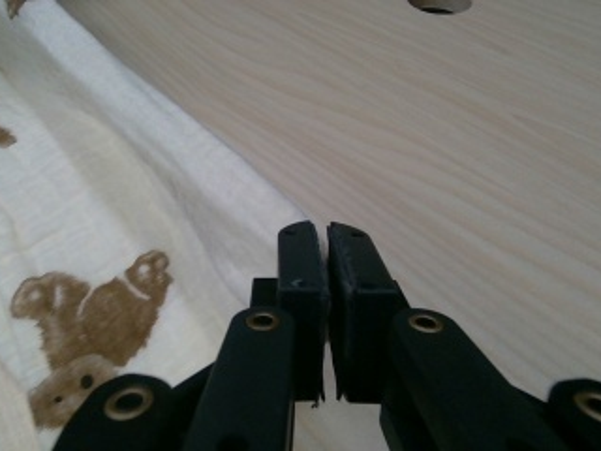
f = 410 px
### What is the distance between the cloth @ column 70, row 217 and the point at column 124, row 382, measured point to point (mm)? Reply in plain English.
Measured point to point, the cloth @ column 70, row 217 and the point at column 124, row 382 are 165mm apart.

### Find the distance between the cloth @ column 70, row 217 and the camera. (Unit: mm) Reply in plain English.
The range from the camera to the cloth @ column 70, row 217 is 196mm.

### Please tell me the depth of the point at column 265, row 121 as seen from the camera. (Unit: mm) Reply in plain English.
In camera coordinates, the point at column 265, row 121 has a depth of 238mm.

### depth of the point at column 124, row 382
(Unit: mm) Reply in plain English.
The estimated depth of the point at column 124, row 382 from the camera is 58mm.

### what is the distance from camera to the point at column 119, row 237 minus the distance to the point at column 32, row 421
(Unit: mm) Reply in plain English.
Relative to the camera, the point at column 119, row 237 is deeper than the point at column 32, row 421 by 48mm.

